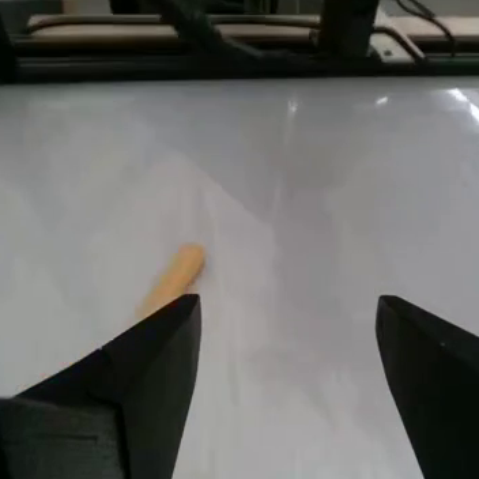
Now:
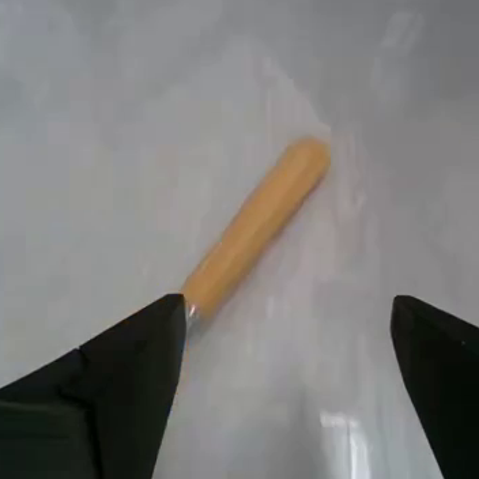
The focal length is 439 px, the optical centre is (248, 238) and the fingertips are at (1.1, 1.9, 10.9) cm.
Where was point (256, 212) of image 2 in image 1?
[161, 296]
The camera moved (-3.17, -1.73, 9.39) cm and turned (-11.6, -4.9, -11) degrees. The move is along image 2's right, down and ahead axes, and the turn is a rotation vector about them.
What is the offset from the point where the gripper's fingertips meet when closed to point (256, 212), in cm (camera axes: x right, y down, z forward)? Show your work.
Same point in image 1: (161, 296)
Lens distortion: small
Corrected for the turn = (161, 296) rotated by (11.6, 4.9, 11) degrees = (199, 193)
Disparity in x = 199 − 256 = -57 px
Pixels from centre = 199 − 248 = -49 px
Depth = (focal length × move right − pixels from centre × move ahead) ÷ disparity = (439 × (-3.17) − (-49) × 9.39) ÷ (-57) = (-1391.63 − (-460.11)) ÷ (-57) = -931.52 ÷ (-57) = 16.3 cm
Right of the camera = (x − centre x) × depth ÷ focal length = (256 − 248) × 16.3 ÷ 439 = 0.3 cm
Down from the camera = (y − centre y) × depth ÷ focal length = (212 − 238) × 16.3 ÷ 439 = -1.0 cm
From the fingertips = (right, down, depth) − fingertips = (0.3, -1.0, 16.3) − (1.1, 1.9, 10.9) = (-0.8, -2.9, 5.4) cm
Would the fingertips close on that exact spot? no
